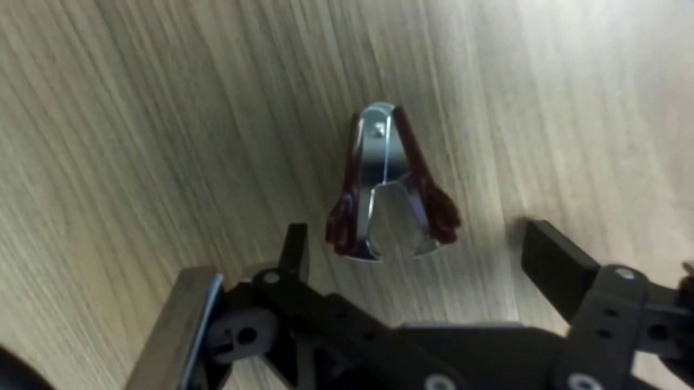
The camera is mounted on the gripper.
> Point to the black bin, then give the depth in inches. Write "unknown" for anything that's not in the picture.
unknown
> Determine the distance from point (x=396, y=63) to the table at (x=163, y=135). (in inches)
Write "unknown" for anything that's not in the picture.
4.0 inches
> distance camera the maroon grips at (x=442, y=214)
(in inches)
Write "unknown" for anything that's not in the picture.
5.5 inches
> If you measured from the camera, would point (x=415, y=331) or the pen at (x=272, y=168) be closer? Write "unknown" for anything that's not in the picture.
unknown
